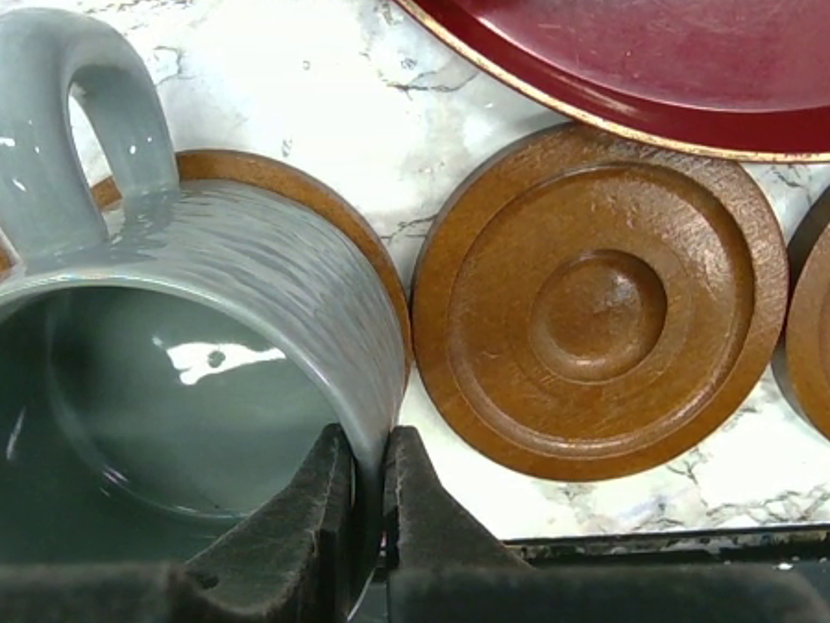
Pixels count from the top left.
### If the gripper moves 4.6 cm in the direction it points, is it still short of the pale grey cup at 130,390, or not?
No.

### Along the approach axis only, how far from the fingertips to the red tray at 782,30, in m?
About 0.105 m.

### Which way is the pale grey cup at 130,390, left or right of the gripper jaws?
Left.

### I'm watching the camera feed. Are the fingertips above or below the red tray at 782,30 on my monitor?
Below.

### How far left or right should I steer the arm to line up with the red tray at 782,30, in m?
0.105 m to the right.

